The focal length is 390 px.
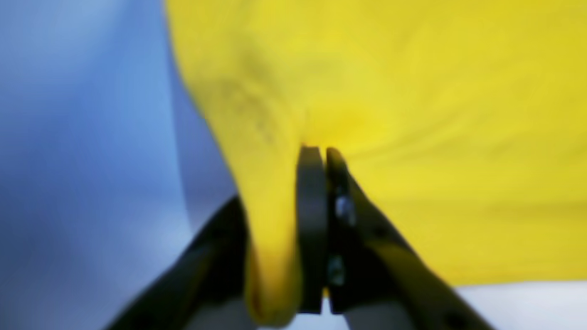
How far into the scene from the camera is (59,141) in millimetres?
205

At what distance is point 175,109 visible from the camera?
0.201 metres

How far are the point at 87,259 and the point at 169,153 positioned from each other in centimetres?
7.1

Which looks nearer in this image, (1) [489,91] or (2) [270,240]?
(2) [270,240]

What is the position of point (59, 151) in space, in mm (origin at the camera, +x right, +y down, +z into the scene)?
(-122, -6, 205)

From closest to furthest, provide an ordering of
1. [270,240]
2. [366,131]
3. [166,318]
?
[166,318]
[270,240]
[366,131]

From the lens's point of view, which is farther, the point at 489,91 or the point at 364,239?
the point at 489,91

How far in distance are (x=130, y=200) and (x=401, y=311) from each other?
0.170m

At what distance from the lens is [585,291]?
0.174 metres

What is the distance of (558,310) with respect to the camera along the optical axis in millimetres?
175

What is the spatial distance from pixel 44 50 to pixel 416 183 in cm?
20.0

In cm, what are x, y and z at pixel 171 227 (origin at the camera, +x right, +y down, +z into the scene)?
(-6.3, 3.2, 19.8)

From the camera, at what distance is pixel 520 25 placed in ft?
0.552

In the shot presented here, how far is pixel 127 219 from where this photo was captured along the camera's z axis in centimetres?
20.0

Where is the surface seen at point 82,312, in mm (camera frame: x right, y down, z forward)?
(-111, 78, 199)

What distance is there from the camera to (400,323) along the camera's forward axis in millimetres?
66

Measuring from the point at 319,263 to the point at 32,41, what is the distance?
20.5 centimetres

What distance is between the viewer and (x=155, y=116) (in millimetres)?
202

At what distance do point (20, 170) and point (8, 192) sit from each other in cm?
1.3

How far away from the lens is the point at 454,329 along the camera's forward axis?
2.33 inches

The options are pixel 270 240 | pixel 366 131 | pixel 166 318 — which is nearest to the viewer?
pixel 166 318

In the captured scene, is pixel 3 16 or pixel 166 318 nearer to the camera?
pixel 166 318

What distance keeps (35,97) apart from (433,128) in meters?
0.199
